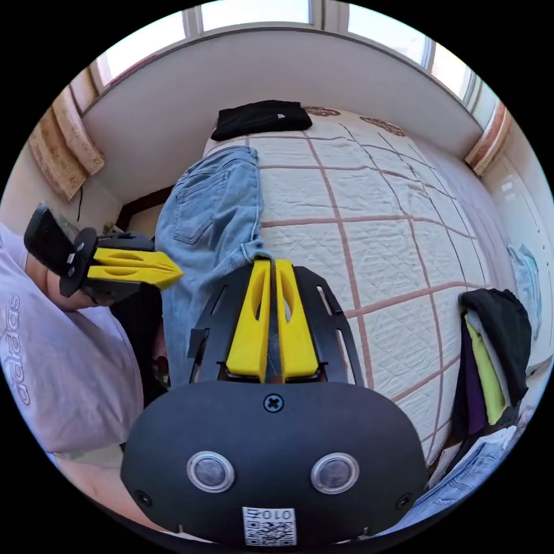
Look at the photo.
What distance is the surface at 324,363 from the camera at? Reply in plain English.
Answer: Seen from the camera, the surface at 324,363 lies at a depth of 6 cm.
Depth estimate for the surface at 410,266, please. Reply in plain English.
Answer: From where the picture was taken, the surface at 410,266 is about 23 cm away.
What is the distance between the surface at 324,363 and the surface at 328,342, measured point to point? Reply in plain English.
Answer: The distance separating the surface at 324,363 and the surface at 328,342 is roughly 1 cm.
Which one is closer to the lens, the surface at 354,208 or the surface at 328,342, in this image? Reply in plain English.
Answer: Comparing the surface at 354,208 with the surface at 328,342, the nearer to the camera is the surface at 328,342.
Determine whether the surface at 293,201 is located at a distance greater than 50 cm from the camera.
Answer: No
Give me the range from the camera to the surface at 357,201. Reply in plain English.
Answer: The estimated depth of the surface at 357,201 from the camera is 27 cm.
